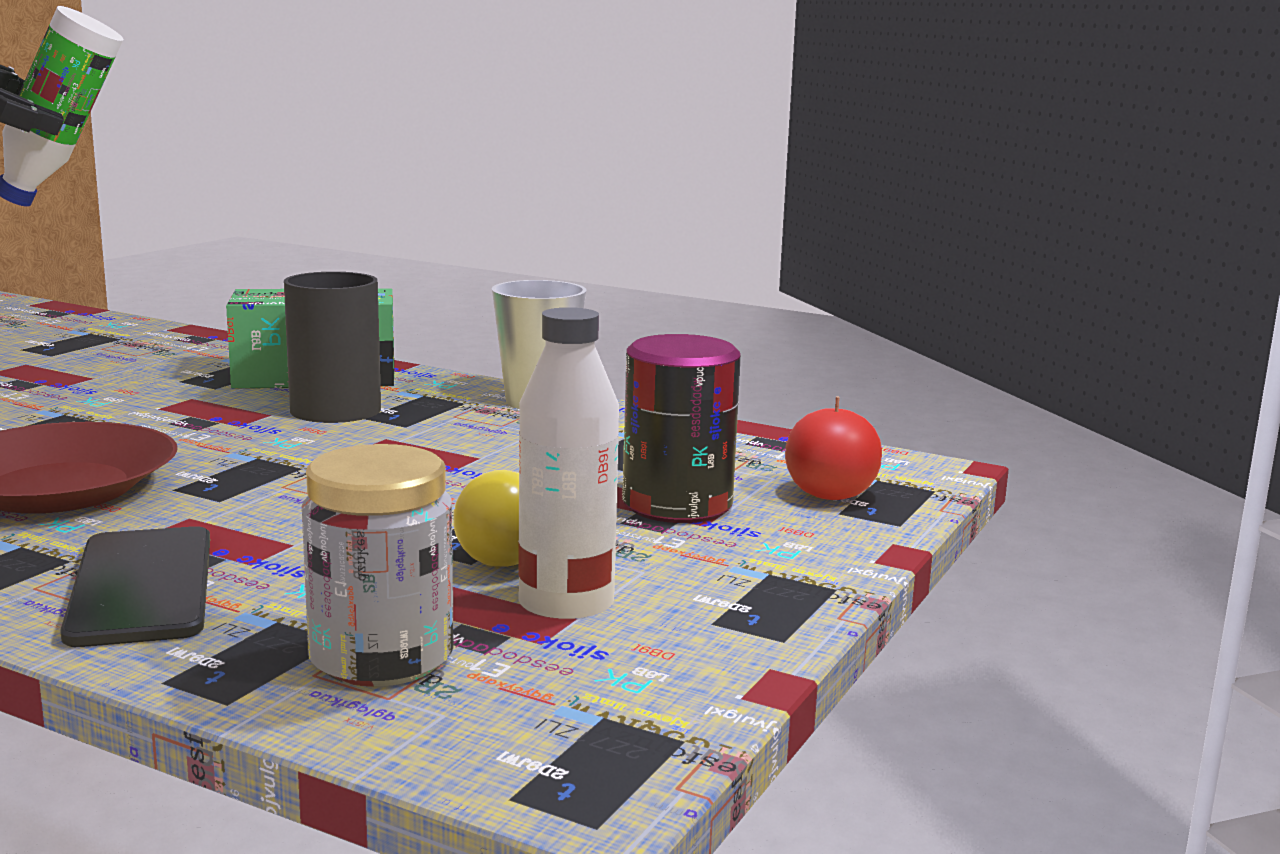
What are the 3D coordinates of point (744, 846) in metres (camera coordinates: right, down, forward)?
(0.151, 0.607, 1.981)

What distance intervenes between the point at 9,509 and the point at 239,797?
350 mm

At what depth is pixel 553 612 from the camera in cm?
74.2

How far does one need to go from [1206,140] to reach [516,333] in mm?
2967

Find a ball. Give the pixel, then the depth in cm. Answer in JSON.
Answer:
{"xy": [490, 518], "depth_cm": 77.7}

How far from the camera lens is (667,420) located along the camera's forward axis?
862 millimetres

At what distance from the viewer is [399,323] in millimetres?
5127

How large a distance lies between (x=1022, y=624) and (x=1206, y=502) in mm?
1014

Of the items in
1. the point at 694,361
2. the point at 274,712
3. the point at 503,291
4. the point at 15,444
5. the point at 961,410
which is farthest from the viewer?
the point at 961,410

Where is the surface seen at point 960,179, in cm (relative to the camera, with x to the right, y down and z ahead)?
(107.4, -82.9, 458.4)

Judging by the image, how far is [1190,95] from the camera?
3572 mm

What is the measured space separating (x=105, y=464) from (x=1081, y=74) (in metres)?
3.60

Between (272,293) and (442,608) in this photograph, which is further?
(272,293)

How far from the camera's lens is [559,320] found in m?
0.71

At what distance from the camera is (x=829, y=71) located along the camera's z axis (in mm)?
5370

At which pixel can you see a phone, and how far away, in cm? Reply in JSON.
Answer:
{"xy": [139, 587], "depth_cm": 74.5}

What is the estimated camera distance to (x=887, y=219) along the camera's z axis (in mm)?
5044

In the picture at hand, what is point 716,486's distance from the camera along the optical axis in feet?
2.90

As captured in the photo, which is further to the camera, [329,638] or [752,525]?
[752,525]
